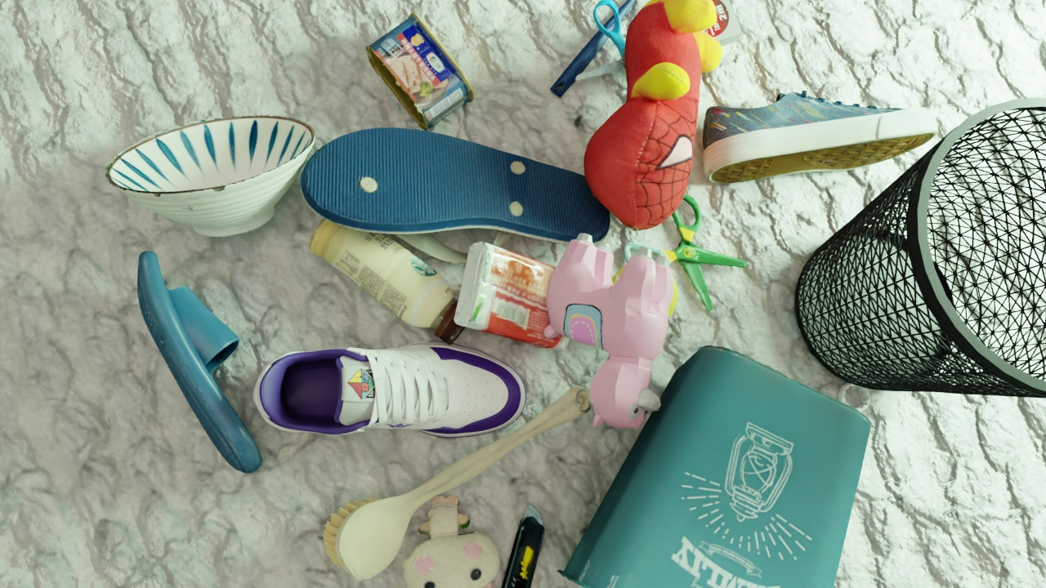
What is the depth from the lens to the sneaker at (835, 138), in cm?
74.5
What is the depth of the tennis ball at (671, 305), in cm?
71.3
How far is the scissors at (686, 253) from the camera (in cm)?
74.9
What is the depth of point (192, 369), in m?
0.64
